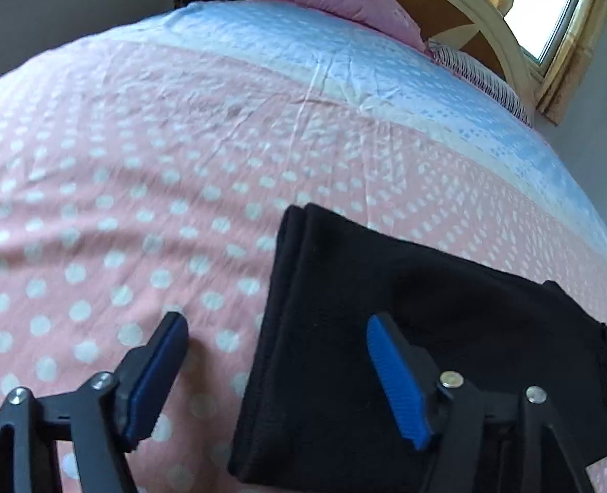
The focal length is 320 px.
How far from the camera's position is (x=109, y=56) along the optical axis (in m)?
0.250

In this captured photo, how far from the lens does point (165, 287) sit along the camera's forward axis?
12.4cm

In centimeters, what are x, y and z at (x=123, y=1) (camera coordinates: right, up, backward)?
(-85.3, 120.1, -99.7)

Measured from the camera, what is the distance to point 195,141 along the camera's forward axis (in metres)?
0.191

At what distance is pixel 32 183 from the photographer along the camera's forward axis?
0.122 meters

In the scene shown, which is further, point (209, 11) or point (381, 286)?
point (209, 11)

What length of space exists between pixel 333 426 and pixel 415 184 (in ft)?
0.727

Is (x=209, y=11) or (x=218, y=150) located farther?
(x=209, y=11)

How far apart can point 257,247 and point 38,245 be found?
10.9 cm

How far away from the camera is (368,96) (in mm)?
386

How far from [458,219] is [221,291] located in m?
0.214

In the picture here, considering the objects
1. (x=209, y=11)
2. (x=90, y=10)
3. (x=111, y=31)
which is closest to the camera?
(x=111, y=31)

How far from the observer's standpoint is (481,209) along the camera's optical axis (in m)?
0.286

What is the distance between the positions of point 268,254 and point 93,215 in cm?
9.1

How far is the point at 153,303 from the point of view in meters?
0.118

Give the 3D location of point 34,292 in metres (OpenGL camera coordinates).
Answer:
(-0.112, -0.021, -0.096)

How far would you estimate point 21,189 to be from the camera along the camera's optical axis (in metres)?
0.116
